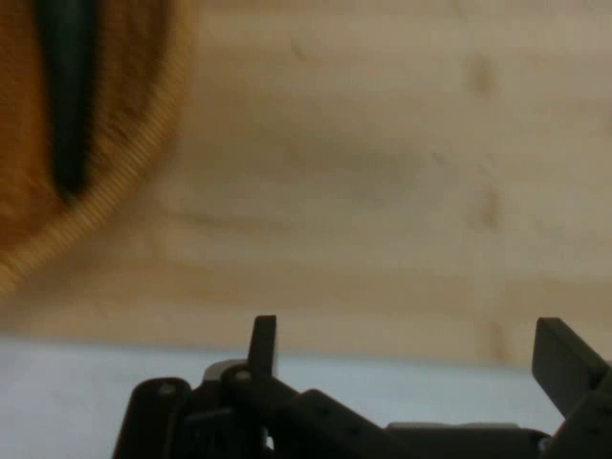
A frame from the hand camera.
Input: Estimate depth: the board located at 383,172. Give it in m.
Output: 0.329 meters
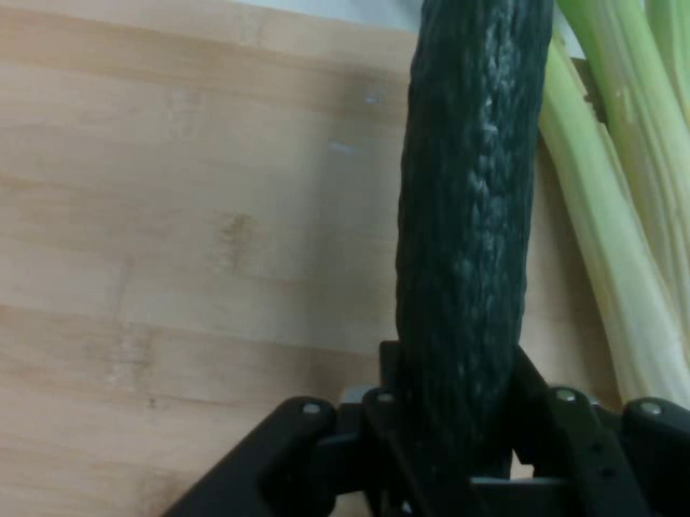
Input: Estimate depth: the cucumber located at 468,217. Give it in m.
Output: 0.140 meters
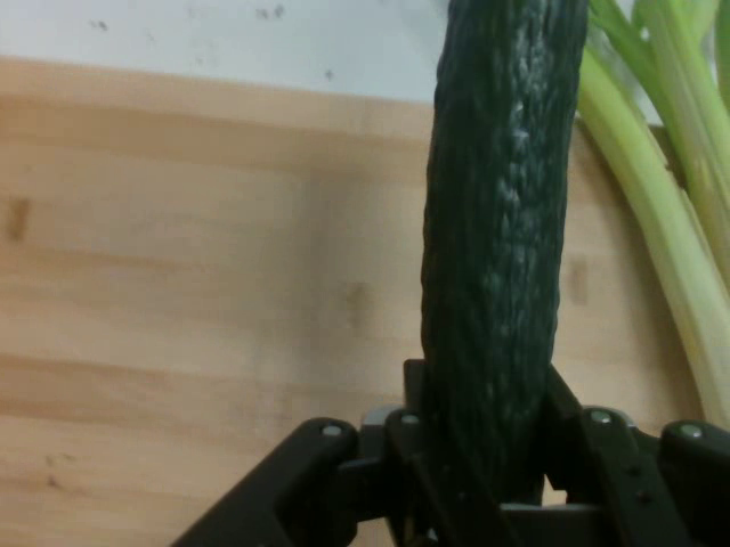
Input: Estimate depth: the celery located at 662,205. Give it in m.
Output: 0.287 meters
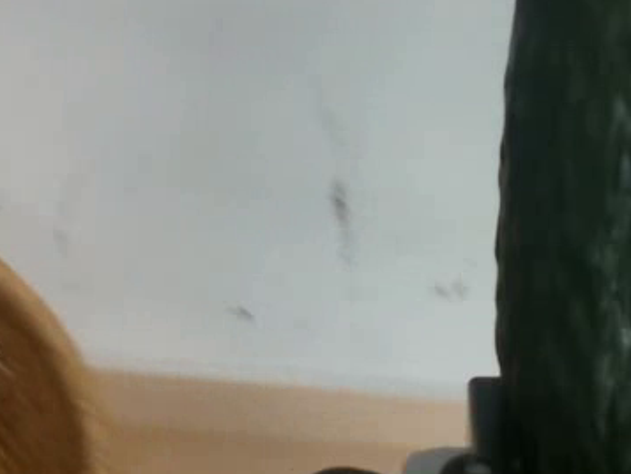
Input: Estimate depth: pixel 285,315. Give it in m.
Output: 0.431 meters
